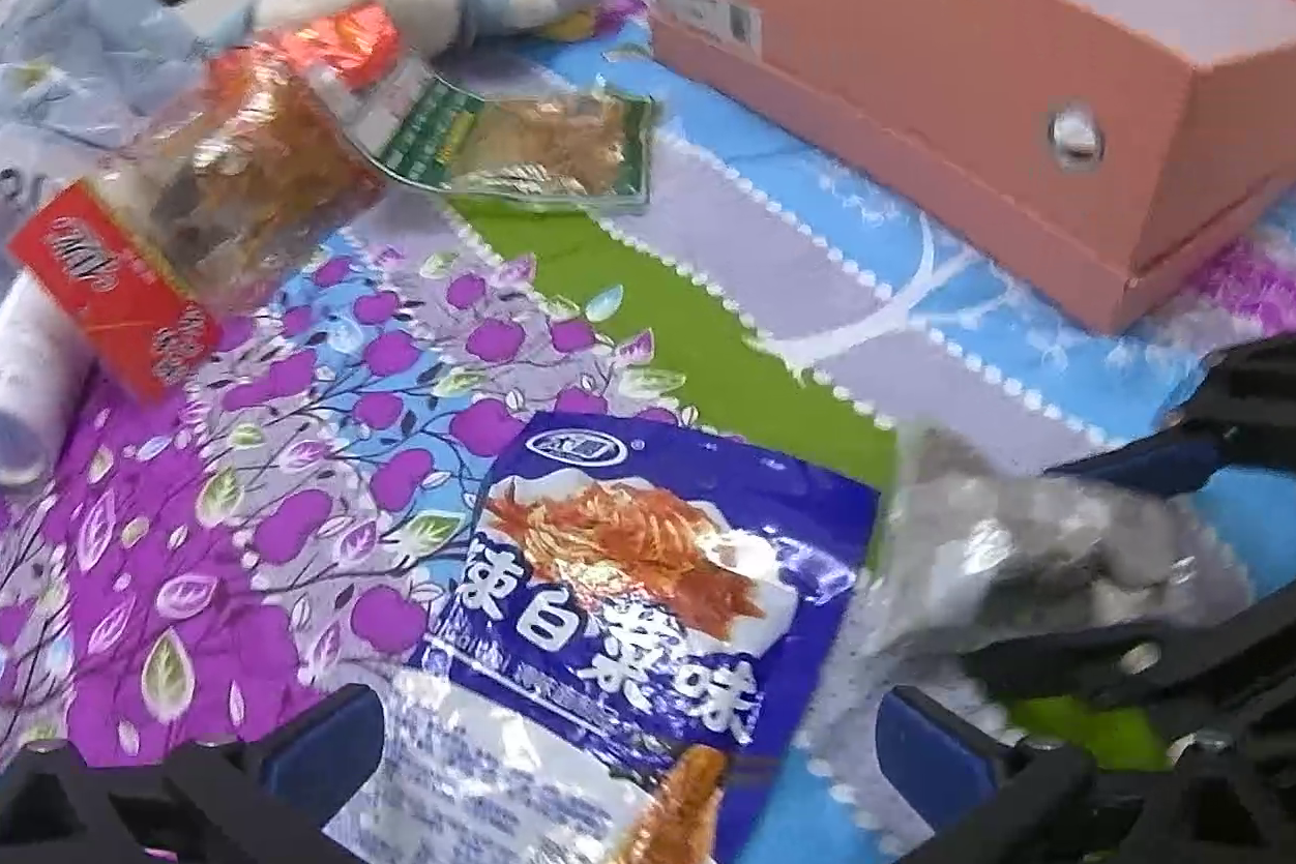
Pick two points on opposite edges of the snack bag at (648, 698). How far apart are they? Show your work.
Actual size ≈ 8.9 cm
Edges: (445, 608), (780, 756)
Apparent size = sqrt((780 - 445)^2 + (756 - 608)^2) = 366 px
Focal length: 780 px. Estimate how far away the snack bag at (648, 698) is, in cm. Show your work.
Distance from the camera = focal length * actual size / apparent size = 780 * 8.9 / 366 = 19.0 cm
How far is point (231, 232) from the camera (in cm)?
29.8
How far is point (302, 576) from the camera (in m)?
0.222
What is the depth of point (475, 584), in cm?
19.1
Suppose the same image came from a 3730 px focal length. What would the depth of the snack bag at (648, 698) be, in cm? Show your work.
Distance from the camera = focal length * actual size / apparent size = 3730 * 8.9 / 366 = 90.7 cm
